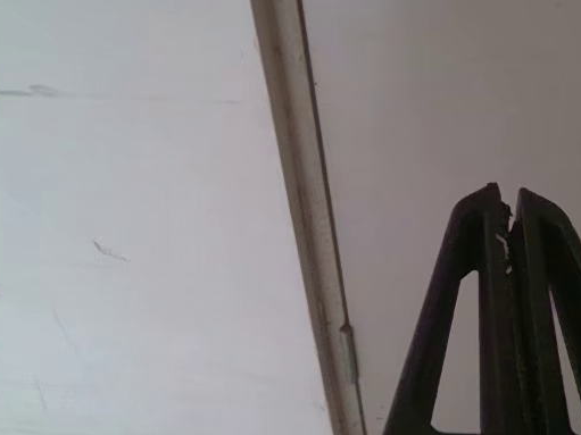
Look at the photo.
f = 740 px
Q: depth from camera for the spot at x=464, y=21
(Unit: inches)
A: 24.5 inches
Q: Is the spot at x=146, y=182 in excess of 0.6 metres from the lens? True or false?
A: True
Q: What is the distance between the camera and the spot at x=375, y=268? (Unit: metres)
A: 0.836 metres
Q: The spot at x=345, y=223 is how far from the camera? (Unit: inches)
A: 31.7 inches
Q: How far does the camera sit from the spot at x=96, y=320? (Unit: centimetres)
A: 98.6 centimetres
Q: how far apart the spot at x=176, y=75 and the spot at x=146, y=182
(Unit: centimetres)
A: 14.1 centimetres
